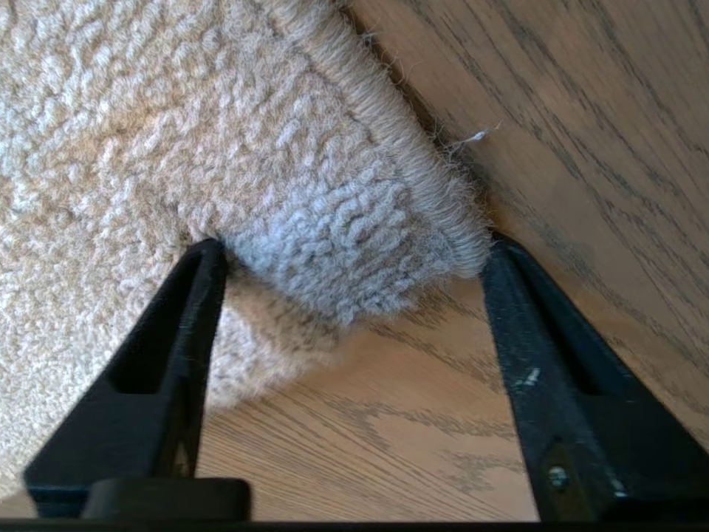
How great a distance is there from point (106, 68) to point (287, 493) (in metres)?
0.249

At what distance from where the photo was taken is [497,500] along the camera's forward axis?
0.858 feet

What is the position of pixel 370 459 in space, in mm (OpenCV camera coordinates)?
(8, 93, 231)

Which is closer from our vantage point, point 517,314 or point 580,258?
point 517,314

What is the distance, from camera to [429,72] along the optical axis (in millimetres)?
94

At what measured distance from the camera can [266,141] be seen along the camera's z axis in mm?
95

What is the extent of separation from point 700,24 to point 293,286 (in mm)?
94

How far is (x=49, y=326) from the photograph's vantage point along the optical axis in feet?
0.473

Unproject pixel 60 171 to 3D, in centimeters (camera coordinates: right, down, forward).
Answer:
(-6.3, -2.1, 10.0)

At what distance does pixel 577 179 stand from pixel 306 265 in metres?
0.064

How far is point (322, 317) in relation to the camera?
0.434 feet

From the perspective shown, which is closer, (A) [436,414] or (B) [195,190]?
(B) [195,190]

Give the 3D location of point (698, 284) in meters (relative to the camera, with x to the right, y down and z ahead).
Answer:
(0.091, 0.005, 0.135)

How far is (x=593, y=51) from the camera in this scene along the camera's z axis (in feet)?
0.303

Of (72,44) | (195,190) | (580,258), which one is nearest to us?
(72,44)

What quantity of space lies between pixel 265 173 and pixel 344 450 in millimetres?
164

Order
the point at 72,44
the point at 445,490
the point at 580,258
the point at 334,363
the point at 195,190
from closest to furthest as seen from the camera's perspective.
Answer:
1. the point at 72,44
2. the point at 195,190
3. the point at 580,258
4. the point at 334,363
5. the point at 445,490

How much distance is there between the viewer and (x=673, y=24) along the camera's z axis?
8.9cm

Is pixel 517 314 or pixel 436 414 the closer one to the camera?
pixel 517 314

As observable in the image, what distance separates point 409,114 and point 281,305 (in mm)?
60

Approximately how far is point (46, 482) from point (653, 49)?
12.0cm

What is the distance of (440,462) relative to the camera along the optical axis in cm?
22.9

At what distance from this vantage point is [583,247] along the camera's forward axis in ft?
0.416
